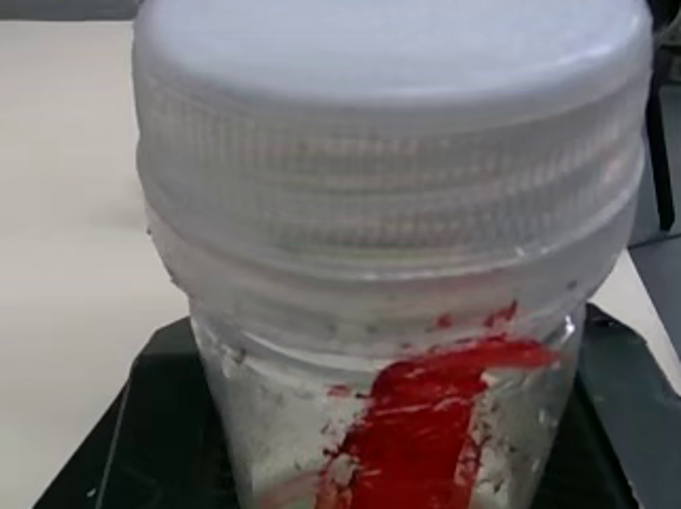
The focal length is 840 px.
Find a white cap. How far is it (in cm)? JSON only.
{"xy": [304, 83], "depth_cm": 5.2}
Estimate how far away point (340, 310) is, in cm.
5.6
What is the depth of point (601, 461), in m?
0.061
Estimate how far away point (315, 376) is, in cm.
6.0
